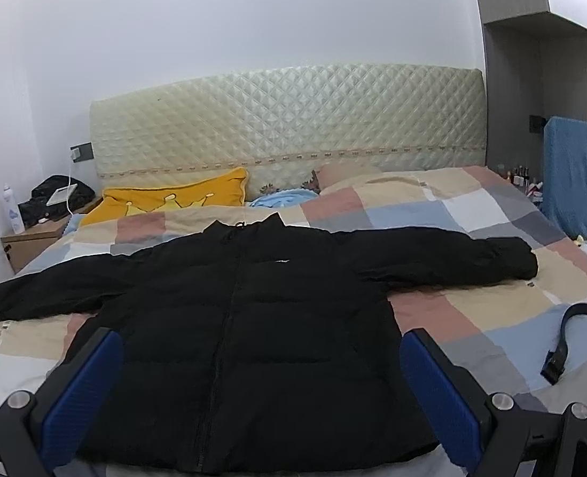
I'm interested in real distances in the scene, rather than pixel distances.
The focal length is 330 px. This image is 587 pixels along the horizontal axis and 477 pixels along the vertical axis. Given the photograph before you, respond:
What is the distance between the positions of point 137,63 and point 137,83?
0.317ft

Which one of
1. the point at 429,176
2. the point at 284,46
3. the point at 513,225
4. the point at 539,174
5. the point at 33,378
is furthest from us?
the point at 539,174

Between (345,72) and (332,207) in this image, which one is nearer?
(332,207)

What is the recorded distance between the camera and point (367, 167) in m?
1.211

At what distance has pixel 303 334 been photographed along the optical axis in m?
0.504

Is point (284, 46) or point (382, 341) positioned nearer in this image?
point (382, 341)

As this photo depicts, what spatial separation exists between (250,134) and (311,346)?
98.1 cm

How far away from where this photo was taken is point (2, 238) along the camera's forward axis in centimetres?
108.1

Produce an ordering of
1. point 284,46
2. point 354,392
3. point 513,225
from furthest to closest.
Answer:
point 284,46, point 513,225, point 354,392

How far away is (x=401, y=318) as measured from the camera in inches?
22.98

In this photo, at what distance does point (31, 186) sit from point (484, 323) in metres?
1.968

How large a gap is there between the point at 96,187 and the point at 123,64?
0.640 m

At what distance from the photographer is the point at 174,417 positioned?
34.9cm

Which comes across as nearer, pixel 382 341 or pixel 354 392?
pixel 354 392

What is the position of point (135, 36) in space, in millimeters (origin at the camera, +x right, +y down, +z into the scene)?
(-680, -910, 1140)

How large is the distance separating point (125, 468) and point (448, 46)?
170.7cm

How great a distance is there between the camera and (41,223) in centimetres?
118.1

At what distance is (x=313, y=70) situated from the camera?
3.808ft

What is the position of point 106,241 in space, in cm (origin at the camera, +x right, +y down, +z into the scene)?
(-61.2, 1.0, 95.5)

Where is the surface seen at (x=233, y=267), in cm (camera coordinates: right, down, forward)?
(-13.3, 6.5, 72.6)

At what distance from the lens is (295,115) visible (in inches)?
48.23

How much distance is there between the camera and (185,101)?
1195mm

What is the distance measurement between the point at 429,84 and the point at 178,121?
104.0 cm
